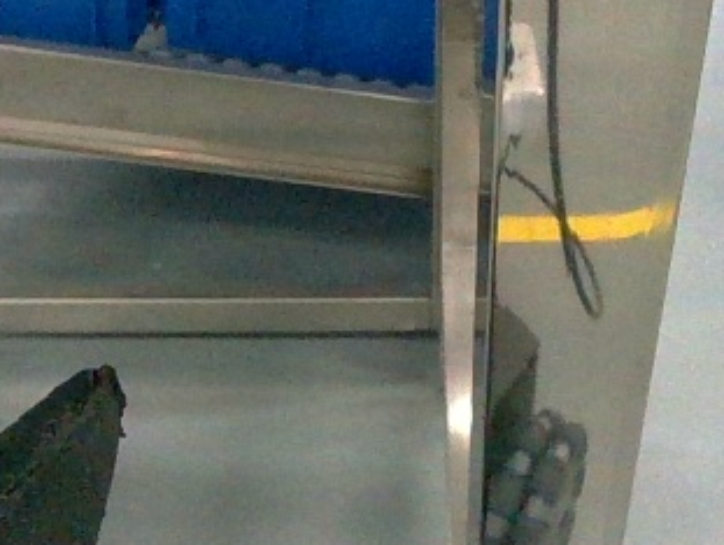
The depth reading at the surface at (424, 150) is 88 centimetres.
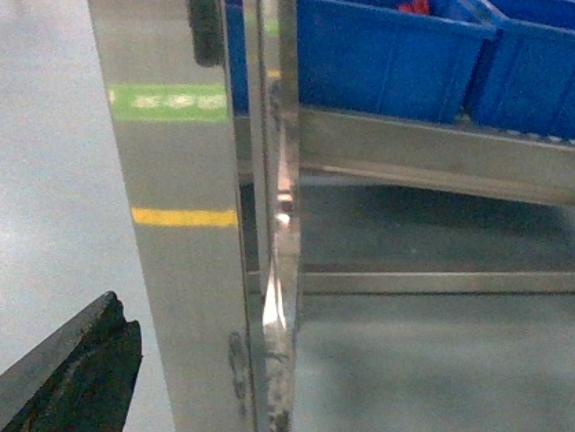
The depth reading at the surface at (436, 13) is 104 centimetres.
